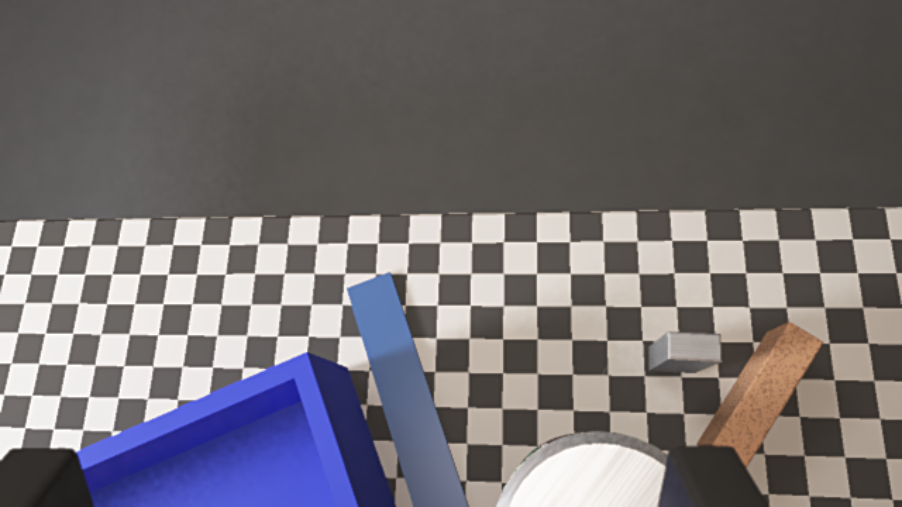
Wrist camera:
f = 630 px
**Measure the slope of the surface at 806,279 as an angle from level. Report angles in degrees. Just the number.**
0

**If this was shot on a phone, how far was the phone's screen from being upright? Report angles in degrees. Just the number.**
72

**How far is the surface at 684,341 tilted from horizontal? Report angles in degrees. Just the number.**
1

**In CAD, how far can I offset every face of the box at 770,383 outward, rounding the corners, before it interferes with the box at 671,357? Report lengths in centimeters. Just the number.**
1.8

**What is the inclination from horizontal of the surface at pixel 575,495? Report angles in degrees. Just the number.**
0

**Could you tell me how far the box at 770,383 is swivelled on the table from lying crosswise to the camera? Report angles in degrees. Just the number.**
53

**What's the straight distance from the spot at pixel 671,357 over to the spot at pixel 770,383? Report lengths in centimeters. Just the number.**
4.9

